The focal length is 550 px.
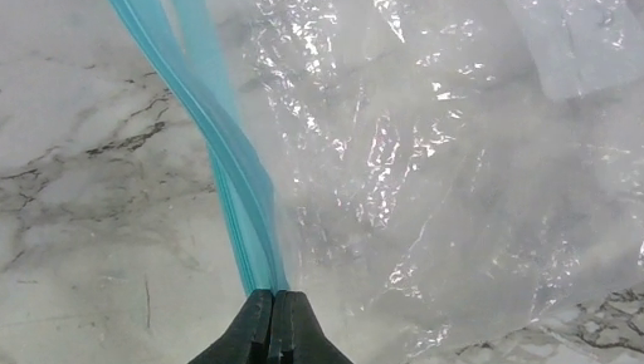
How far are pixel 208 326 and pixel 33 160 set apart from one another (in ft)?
0.295

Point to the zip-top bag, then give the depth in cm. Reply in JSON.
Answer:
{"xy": [469, 118], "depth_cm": 21.5}

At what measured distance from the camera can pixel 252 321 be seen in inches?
4.46

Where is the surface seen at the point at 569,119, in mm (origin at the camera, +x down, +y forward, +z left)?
(-24, 219, -96)

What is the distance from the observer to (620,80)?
0.724ft

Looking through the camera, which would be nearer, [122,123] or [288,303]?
[288,303]

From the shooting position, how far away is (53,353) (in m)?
0.200

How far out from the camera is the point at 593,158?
0.220m

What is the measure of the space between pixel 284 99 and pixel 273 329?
0.114 m

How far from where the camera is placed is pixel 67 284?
0.656 feet

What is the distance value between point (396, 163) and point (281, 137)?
4.5 cm

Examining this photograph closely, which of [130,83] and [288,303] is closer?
[288,303]

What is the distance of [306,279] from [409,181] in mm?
55

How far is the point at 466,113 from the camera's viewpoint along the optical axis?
21.4cm

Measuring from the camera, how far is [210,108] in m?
0.204

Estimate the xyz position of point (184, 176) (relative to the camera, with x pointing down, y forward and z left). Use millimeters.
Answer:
(-2, 204, 52)

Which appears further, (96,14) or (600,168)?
(600,168)

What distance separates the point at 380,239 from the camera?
212 mm
